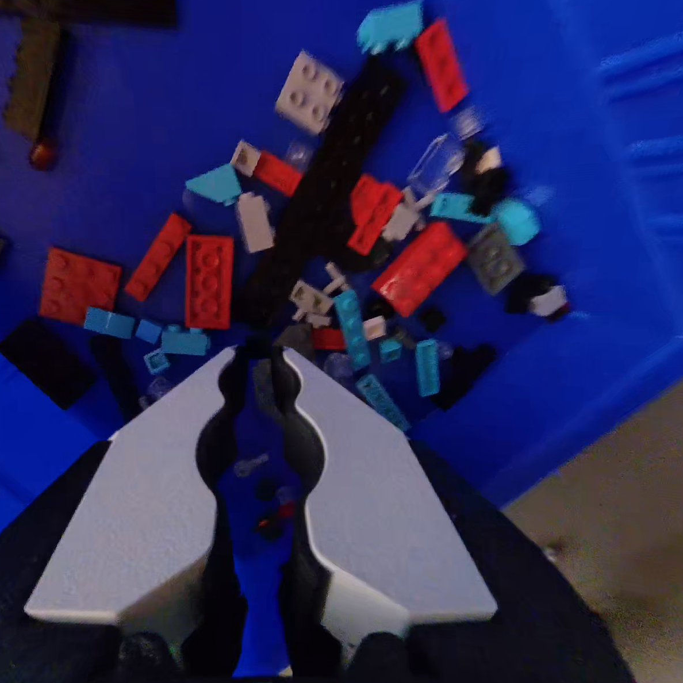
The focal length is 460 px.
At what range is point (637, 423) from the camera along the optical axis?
257 millimetres

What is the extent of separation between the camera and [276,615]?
0.16 m

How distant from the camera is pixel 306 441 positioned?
0.10 meters

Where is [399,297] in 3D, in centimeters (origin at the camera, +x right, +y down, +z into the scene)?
(1.8, -1.5, 18.4)

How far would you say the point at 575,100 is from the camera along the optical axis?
5.99 inches

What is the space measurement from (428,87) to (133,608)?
181mm

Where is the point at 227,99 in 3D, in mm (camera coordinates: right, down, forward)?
(-40, -77, 158)

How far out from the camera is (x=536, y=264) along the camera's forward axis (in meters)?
0.21

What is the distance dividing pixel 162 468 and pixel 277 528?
132 mm

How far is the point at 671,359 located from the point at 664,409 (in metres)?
0.10

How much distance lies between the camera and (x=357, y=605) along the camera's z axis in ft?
0.21

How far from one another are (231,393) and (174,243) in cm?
7.0

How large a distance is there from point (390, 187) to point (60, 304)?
12.3 cm

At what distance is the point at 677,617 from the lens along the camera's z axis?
309mm

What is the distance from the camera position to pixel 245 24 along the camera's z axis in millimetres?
155

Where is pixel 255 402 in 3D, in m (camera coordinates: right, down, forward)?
(-0.037, 0.025, 0.184)

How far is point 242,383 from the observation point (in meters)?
0.12

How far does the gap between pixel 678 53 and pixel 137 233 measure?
0.486 feet
